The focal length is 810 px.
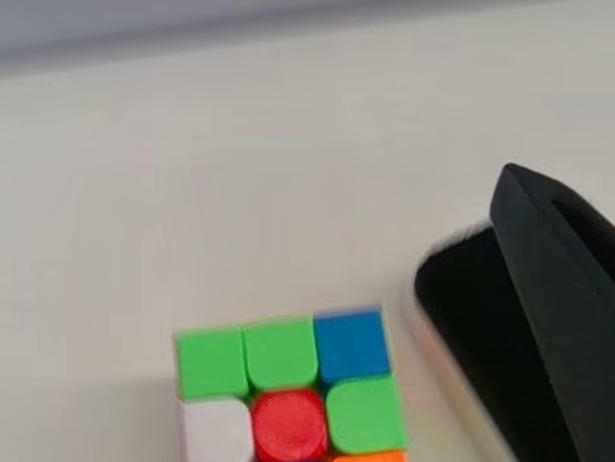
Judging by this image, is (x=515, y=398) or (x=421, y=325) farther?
(x=421, y=325)

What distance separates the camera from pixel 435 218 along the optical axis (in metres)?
0.296

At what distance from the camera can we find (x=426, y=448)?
0.267m

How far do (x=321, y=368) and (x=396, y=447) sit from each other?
27mm

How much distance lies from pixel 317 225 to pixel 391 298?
0.122 feet

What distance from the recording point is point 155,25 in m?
0.322

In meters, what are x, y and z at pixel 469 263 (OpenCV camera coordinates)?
(0.047, 0.010, 0.255)

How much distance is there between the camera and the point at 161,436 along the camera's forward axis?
271 millimetres

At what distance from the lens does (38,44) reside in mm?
323

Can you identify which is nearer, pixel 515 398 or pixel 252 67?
pixel 515 398

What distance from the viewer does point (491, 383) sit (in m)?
0.243

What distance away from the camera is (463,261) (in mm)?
255

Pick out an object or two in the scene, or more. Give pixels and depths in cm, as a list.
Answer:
- cube [294, 428]: 21.4 cm

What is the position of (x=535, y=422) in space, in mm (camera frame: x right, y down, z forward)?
(61, 53, 239)

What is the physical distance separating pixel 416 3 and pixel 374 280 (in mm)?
115

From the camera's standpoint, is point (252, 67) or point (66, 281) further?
point (252, 67)

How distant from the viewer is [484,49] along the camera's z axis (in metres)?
0.321

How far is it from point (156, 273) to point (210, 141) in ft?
0.185
